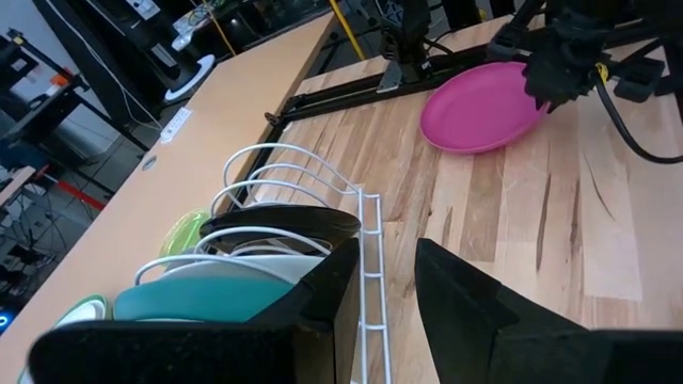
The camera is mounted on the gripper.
[request] Depth estimate for point (533,178), please. (in millimeters) Leave out the unit.
[reply] 448
[request] What's the as-the-crow-flies distance from point (120,73) to point (622,161)? (in millimeters) Leave out the unit.
[reply] 4066
[request] ok so point (356,108) and point (395,201), which one is further away from the camera in this shot
[reply] point (356,108)
[request] Is point (622,161) nearer the camera than point (167,213), or is it the reverse?
[reply] point (622,161)
[request] depth from camera for point (120,73)
(in millimeters) Leave out the unit.
[reply] 3362
[request] Say how far point (167,213) is from point (356,108). (in millimeters) Leave out the unit.
[reply] 611
